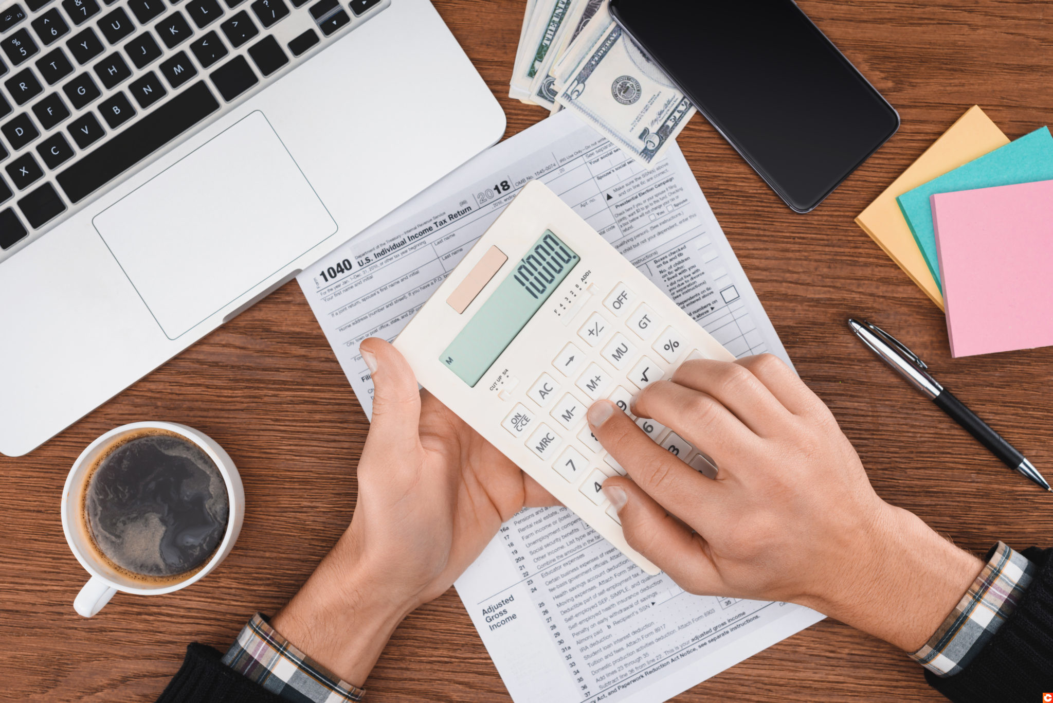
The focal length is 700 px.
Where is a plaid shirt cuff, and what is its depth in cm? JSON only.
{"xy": [977, 612], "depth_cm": 34.1}
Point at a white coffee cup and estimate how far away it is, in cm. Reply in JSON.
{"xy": [81, 539], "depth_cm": 33.1}
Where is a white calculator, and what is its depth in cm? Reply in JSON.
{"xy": [553, 348], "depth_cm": 32.3}
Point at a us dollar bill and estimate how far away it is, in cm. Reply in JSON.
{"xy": [627, 96], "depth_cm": 36.3}
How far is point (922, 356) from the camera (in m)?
0.36
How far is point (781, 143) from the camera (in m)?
0.36
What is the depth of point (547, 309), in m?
0.32
